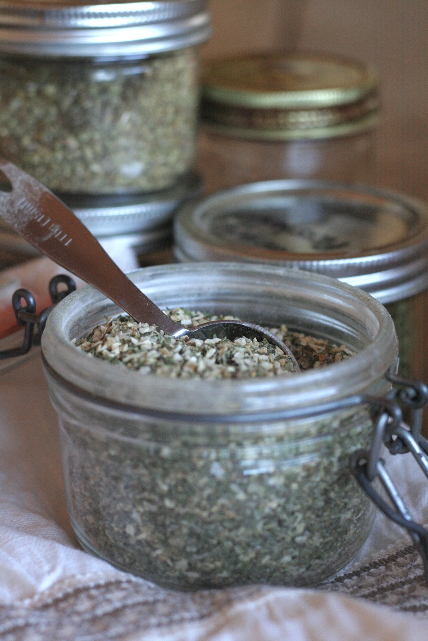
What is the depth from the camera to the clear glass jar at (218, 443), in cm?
57.9
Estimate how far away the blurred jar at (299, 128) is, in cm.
75.1
